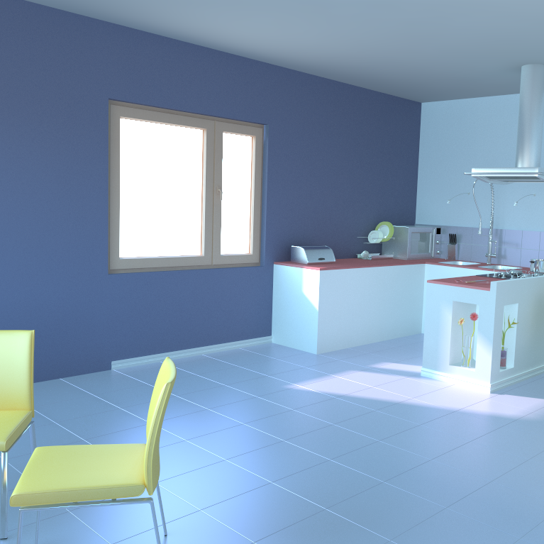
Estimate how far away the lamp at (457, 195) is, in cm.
668.6
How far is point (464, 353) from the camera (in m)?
4.697
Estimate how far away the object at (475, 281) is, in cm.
482.3
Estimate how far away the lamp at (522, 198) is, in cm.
618.1
